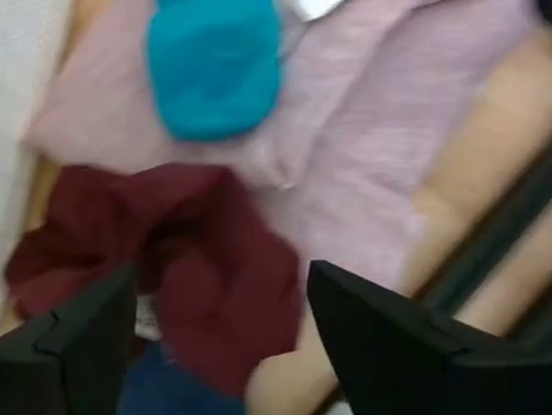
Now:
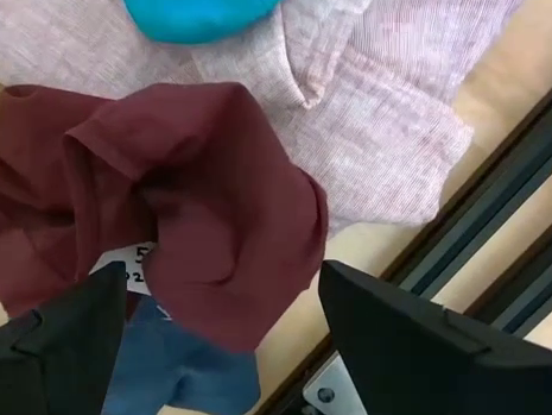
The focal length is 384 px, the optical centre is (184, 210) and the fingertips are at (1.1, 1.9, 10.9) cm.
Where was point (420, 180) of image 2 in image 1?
[386, 254]
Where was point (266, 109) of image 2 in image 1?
[253, 189]
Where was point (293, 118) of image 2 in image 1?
[278, 199]
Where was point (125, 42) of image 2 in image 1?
[157, 138]
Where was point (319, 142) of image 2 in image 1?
[300, 218]
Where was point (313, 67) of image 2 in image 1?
[289, 160]
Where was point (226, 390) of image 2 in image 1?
out of view
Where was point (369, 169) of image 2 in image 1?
[342, 242]
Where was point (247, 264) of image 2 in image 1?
[233, 297]
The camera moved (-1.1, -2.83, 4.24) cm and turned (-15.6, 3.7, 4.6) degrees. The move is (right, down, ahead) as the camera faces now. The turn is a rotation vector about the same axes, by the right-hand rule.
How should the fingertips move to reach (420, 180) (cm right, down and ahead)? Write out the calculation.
Match in image 1: (386, 254)
Lens distortion: small
Corrected for the turn = (386, 254) rotated by (15.6, -3.7, -4.6) degrees = (356, 134)
Shift in x = 356 − 420 = -64 px
Pixels from centre = 356 − 184 = 172 px
Depth = (focal length × move right − pixels from centre × move ahead) ÷ shift = (384 × (-1.1) − 172 × 4.24) ÷ (-64) = (-422.4 − 729.28) ÷ (-64) = -1151.68 ÷ (-64) = 18.0 cm
Right of the camera = (x − centre x) × depth ÷ focal length = (420 − 184) × 18.0 ÷ 384 = 11.1 cm
Down from the camera = (y − centre y) × depth ÷ focal length = (180 − 210) × 18.0 ÷ 384 = -1.4 cm
From the fingertips = (right, down, depth) − fingertips = (11.1, -1.4, 18.0) − (1.1, 1.9, 10.9) = (10.0, -3.3, 7.1) cm
Between the fingers? no
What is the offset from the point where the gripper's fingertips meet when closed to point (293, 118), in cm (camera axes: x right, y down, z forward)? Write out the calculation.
Match in image 1: (278, 199)
Lens distortion: small
Corrected for the turn = (278, 199) rotated by (15.6, -3.7, -4.6) degrees = (250, 85)
Shift in x = 250 − 293 = -43 px
Pixels from centre = 250 − 184 = 66 px
Depth = (focal length × move right − pixels from centre × move ahead) ÷ shift = (384 × (-1.1) − 66 × 4.24) ÷ (-43) = (-422.4 − 279.84) ÷ (-43) = -702.24 ÷ (-43) = 16.3 cm
Right of the camera = (x − centre x) × depth ÷ focal length = (293 − 184) × 16.3 ÷ 384 = 4.6 cm
Down from the camera = (y − centre y) × depth ÷ focal length = (118 − 210) × 16.3 ÷ 384 = -3.9 cm
From the fingertips = (right, down, depth) − fingertips = (4.6, -3.9, 16.3) − (1.1, 1.9, 10.9) = (3.5, -5.8, 5.4) cm
Between the fingers? no
